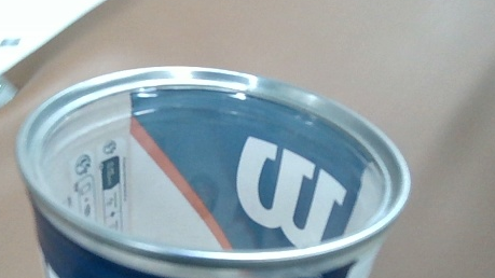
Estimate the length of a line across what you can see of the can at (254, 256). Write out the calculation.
True size ~ 7.8 cm
Opposite edges: (44, 259), (374, 255)
Size in the image = sqrt((374 - 44)**2 + (259 - 255)**2) = 330 px
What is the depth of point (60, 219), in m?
0.086
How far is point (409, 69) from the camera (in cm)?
49.3
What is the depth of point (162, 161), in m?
0.162
